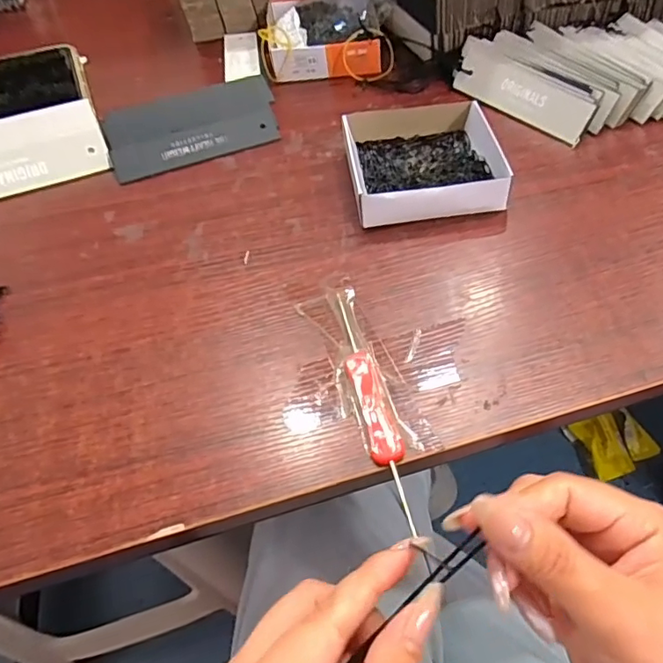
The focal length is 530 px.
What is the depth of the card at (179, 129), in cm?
42.8
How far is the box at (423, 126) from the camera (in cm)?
38.4
